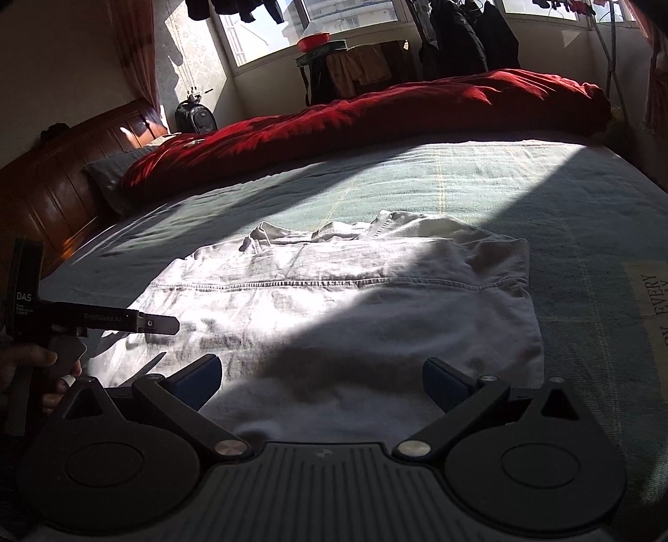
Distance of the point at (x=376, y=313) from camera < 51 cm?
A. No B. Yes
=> B. Yes
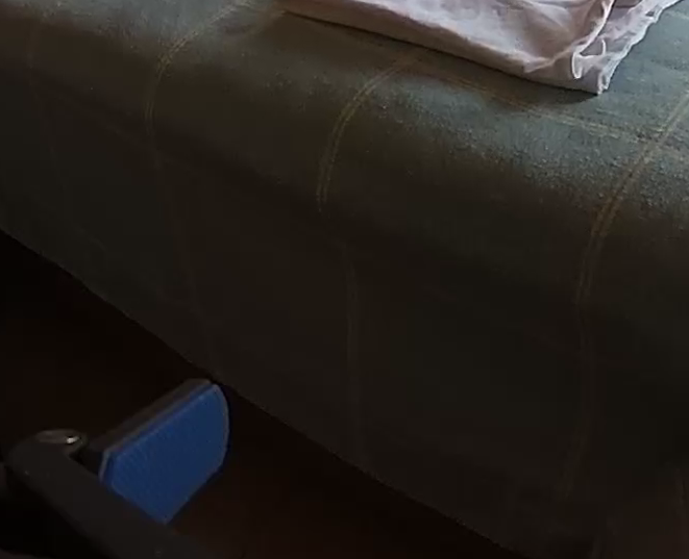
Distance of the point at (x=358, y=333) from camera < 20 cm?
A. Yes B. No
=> B. No
